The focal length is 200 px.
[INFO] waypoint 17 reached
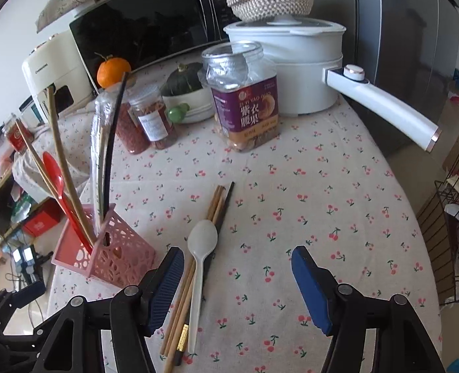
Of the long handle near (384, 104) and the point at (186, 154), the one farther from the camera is the point at (186, 154).
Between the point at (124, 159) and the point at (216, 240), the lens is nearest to the point at (216, 240).
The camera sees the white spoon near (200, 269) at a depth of 8.2 inches.
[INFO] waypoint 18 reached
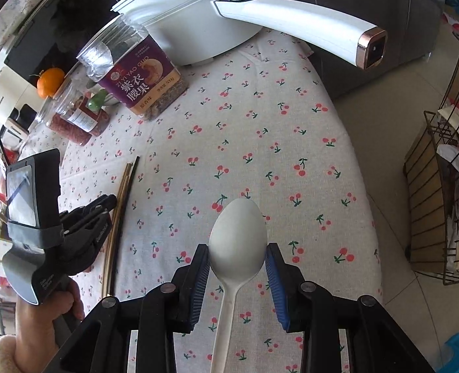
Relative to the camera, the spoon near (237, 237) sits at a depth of 4.3 inches.
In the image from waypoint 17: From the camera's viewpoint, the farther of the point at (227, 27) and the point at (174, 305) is the point at (227, 27).
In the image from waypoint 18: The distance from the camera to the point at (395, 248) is 13.5 inches.
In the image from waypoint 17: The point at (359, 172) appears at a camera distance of 10.1 inches.
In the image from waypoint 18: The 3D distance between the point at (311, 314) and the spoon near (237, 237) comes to 2.3 inches.
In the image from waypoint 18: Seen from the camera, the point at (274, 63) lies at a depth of 9.4 inches.
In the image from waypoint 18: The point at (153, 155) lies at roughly 10.3 inches from the camera.
